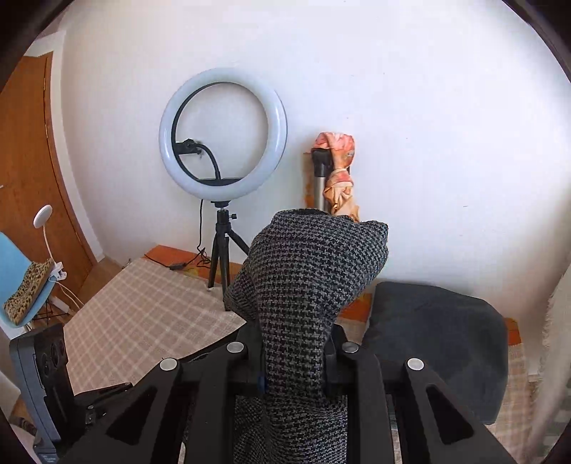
Depth estimate for point (321, 142), please.
Answer: approximately 276mm
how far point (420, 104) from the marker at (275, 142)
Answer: I don't see the marker anywhere in the frame.
What is the distance between the camera and the orange cloth?
Answer: approximately 273mm
Locate a black tripod and estimate the distance from the camera (millimetres).
Answer: (223, 229), 398mm
